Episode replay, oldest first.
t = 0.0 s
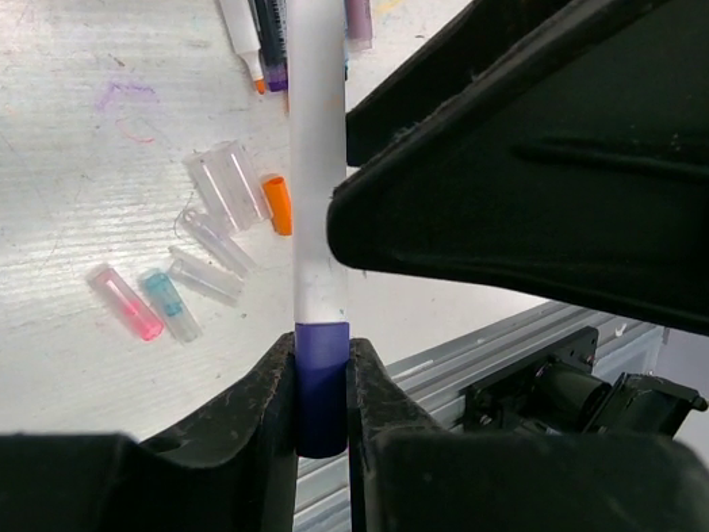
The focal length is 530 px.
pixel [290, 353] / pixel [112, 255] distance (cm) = 15.6
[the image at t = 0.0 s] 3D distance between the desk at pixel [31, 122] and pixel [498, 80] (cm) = 20.6
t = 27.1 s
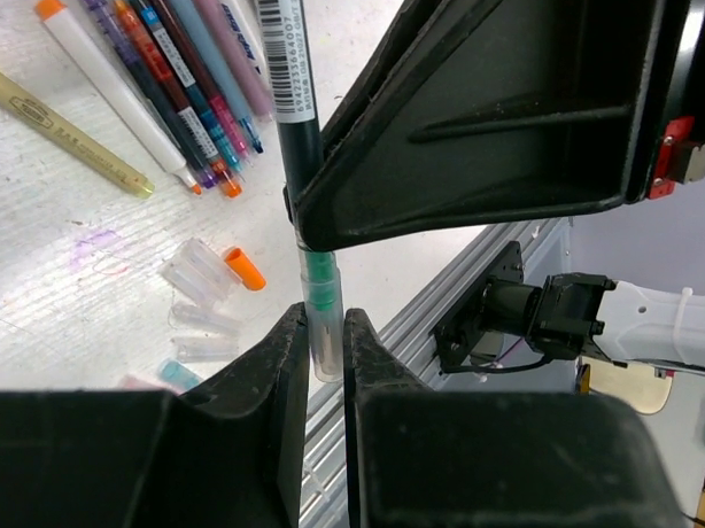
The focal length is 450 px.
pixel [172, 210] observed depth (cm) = 25.8
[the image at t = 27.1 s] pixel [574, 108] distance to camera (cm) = 10.4
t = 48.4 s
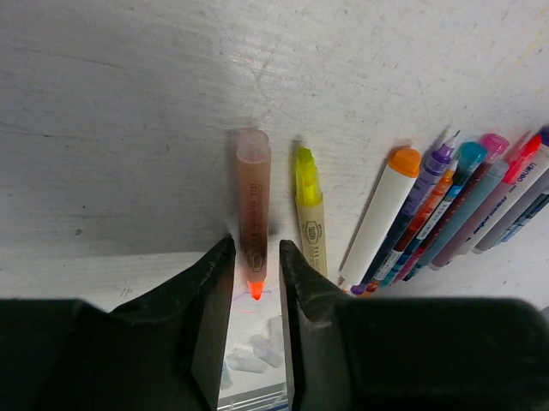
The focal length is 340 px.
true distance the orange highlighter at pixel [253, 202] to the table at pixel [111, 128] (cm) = 5.3
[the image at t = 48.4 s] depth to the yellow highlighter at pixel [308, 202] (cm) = 13.2
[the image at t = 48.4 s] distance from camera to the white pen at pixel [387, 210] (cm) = 15.4
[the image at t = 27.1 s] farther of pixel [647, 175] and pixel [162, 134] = pixel [162, 134]
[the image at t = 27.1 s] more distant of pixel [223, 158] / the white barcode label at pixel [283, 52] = pixel [223, 158]
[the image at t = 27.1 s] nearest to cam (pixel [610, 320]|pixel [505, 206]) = pixel [505, 206]
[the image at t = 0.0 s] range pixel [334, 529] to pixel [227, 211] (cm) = 26.6
